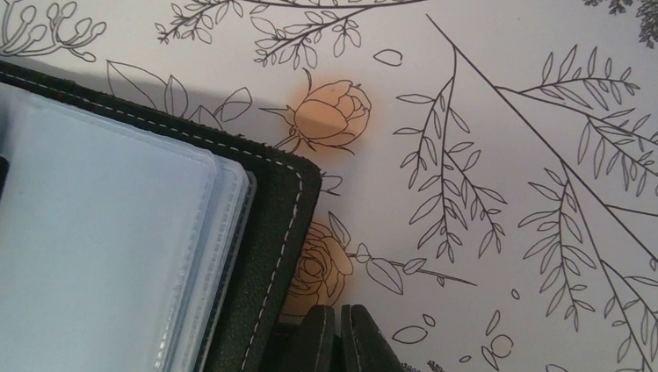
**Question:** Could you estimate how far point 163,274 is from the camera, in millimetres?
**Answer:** Approx. 87 millimetres

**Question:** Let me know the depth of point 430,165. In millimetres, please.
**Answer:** Approx. 94 millimetres

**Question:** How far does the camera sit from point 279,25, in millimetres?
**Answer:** Approx. 95 millimetres

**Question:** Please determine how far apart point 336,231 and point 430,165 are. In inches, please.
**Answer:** Approx. 1.1 inches

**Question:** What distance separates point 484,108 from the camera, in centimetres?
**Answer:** Approx. 9.2 centimetres

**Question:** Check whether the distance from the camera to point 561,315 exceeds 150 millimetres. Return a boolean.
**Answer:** False

